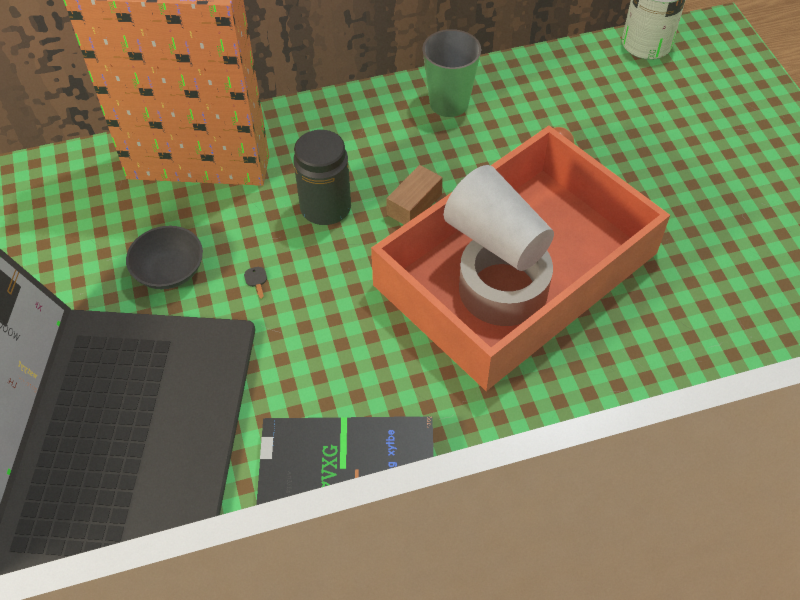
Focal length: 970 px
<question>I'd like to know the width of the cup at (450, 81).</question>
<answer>0.07 metres.</answer>
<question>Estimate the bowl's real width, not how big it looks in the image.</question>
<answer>0.09 metres.</answer>
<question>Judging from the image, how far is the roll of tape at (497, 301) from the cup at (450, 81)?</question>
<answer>0.35 metres.</answer>
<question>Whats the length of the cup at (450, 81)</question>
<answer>0.12 metres.</answer>
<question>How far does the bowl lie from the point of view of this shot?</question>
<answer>1.22 metres.</answer>
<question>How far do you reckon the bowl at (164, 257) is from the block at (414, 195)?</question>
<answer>0.32 metres.</answer>
